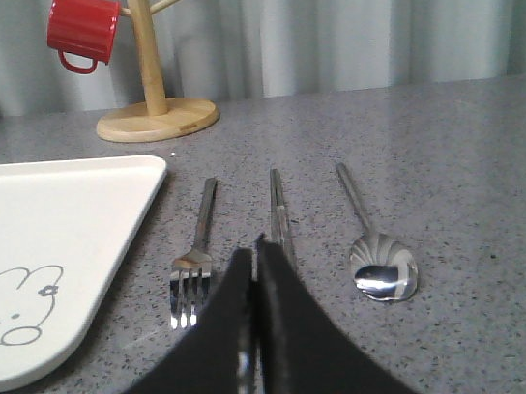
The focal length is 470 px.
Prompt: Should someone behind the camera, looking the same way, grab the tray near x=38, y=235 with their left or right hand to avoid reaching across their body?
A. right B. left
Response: B. left

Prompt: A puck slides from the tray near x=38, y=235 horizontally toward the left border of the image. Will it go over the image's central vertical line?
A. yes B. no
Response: B. no

